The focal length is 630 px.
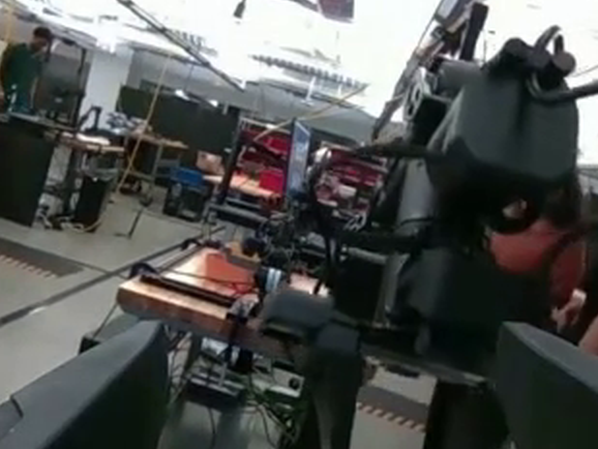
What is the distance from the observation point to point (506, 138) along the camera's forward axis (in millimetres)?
311

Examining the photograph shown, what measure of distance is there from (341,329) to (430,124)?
0.14m

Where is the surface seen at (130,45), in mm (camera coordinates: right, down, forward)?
(-1556, -1648, 5789)

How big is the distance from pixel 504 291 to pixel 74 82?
604.8 centimetres

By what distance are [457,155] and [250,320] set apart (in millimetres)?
1588

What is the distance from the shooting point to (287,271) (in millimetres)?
2061

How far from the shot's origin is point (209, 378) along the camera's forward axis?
2.77m

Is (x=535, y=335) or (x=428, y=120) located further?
(x=428, y=120)

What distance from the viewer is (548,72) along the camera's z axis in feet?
1.07

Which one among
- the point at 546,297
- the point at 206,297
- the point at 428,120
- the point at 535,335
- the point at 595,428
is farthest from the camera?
the point at 206,297

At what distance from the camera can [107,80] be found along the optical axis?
5.84 m

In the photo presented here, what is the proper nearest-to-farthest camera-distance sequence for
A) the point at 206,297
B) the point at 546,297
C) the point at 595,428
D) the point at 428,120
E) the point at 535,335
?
the point at 595,428, the point at 535,335, the point at 546,297, the point at 428,120, the point at 206,297

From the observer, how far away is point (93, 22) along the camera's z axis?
574.3 cm

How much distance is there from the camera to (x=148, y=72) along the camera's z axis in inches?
230.04

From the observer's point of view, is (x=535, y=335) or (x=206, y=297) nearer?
(x=535, y=335)

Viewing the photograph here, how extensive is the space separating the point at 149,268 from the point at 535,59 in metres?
1.88

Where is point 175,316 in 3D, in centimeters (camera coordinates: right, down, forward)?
(-36.3, 26.9, 181.7)

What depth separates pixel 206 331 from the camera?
1819 mm

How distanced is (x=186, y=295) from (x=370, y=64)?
4146 mm

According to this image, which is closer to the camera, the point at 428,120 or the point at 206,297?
the point at 428,120

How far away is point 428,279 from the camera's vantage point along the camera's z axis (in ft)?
1.07

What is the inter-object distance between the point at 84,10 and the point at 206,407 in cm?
433.5

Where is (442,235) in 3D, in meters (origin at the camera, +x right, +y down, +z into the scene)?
(0.077, 0.006, 0.340)
